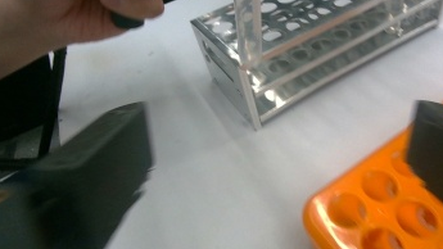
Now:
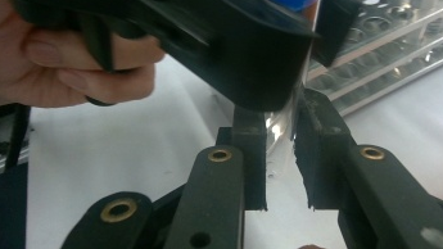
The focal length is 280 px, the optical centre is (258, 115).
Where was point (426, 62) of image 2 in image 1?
[394, 36]
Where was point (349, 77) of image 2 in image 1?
[325, 50]
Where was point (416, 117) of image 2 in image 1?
[387, 82]
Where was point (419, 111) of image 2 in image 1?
[389, 77]
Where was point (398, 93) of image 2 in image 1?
[372, 64]
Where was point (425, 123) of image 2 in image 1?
[394, 86]
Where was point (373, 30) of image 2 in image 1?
[339, 8]
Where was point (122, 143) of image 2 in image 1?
hidden
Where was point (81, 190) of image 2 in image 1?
hidden
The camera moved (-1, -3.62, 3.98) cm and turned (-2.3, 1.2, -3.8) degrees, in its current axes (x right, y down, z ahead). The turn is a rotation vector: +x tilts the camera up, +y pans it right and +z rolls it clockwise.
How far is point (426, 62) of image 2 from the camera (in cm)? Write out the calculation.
In image 1: (394, 36)
Lens distortion: small
With the camera's turn undone = (394, 36) rotated by (2.3, -1.2, 3.8) degrees = (394, 34)
Shift in x = 394 - 426 = -32 px
Pixels from centre = 394 - 258 = 136 px
Depth = (focal length * move right - pixels from centre * move ahead) / shift = (280 * (-1) - 136 * 3.98) / (-32) = (-280 - 541.28) / (-32) = -821.28 / (-32) = 25.7 cm
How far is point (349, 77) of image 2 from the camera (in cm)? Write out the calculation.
In image 1: (325, 50)
Lens distortion: small
With the camera's turn undone = (325, 50) rotated by (2.3, -1.2, 3.8) degrees = (324, 43)
Shift in y = 43 - 77 = -34 px
Pixels from centre = 43 - 115 = -72 px
Depth = (focal length * move down - pixels from centre * move ahead) / shift = (280 * (-3.62) - (-72) * 3.98) / (-34) = (-1013.6 - (-286.56)) / (-34) = -727.04 / (-34) = 21.4 cm
